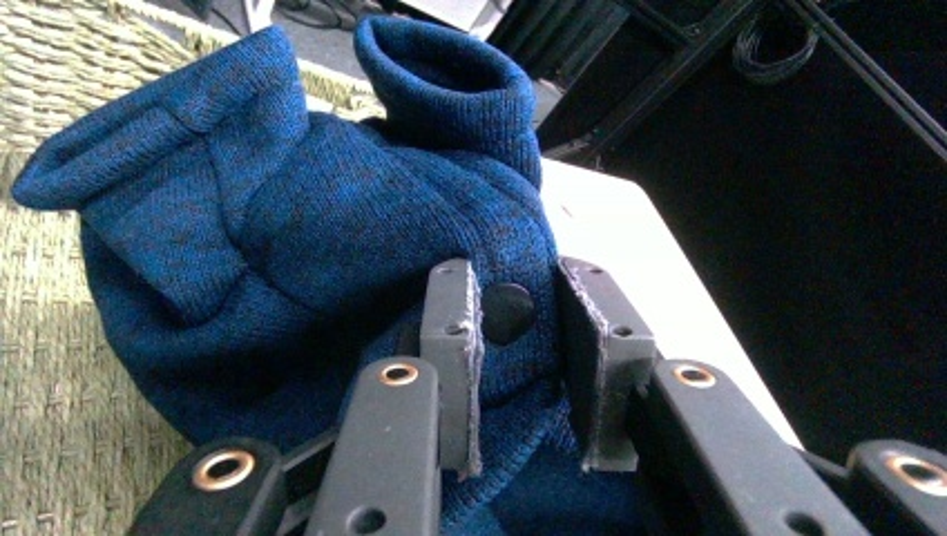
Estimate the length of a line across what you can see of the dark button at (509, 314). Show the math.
True size ≈ 1.3 cm
Opposite edges: (509, 284), (509, 342)
Size in pixels = 342 − 284 = 58 px
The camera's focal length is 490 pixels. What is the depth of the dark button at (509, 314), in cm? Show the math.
Depth = focal length × true size / size in pixels = 490 × 1.3 / 58 = 11.0 cm
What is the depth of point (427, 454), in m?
0.06
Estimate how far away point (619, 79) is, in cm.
159.5
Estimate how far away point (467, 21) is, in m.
1.94
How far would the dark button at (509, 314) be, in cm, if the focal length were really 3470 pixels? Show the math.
Depth = focal length × true size / size in pixels = 3470 × 1.3 / 58 = 77.8 cm
